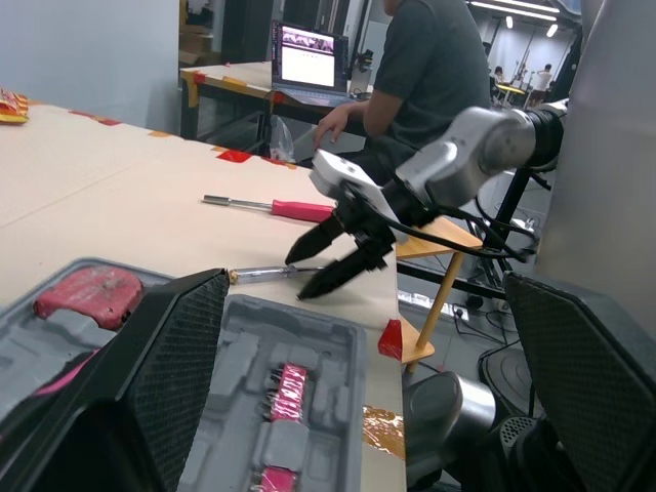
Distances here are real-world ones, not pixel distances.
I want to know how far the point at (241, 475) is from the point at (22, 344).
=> 16.7 centimetres
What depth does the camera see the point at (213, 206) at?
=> 52.1 centimetres
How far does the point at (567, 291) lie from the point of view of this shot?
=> 8.0 centimetres
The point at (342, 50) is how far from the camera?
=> 157.2 centimetres
